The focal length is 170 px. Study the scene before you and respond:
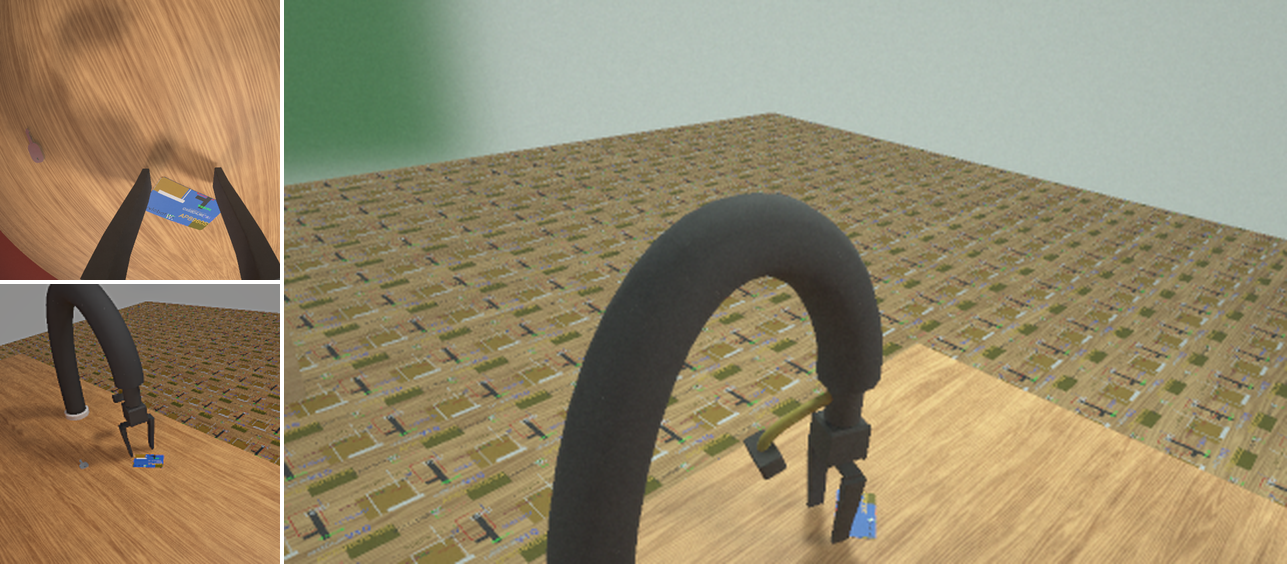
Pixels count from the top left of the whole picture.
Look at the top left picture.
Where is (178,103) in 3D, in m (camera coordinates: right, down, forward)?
(0.031, -0.030, 0.128)

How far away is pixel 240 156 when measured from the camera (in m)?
0.134

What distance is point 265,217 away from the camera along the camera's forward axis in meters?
0.159

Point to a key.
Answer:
(35, 149)

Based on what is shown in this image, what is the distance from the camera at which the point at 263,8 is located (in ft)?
0.258

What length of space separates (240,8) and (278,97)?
8.6 cm

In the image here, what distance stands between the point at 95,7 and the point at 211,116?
14.2 centimetres

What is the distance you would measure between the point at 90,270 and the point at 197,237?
0.574 feet

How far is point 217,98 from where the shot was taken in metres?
0.120

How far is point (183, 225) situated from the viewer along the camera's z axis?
0.595 feet

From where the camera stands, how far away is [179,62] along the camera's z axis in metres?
0.116

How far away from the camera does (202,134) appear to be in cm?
13.4

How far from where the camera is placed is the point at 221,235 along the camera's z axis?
182 mm

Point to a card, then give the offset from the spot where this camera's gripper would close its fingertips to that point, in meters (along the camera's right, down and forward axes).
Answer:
[182, 205], offset (0.005, 0.035, 0.018)

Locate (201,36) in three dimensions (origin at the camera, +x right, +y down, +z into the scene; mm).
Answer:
(43, -81, 104)

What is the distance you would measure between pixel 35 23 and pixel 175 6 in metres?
0.143
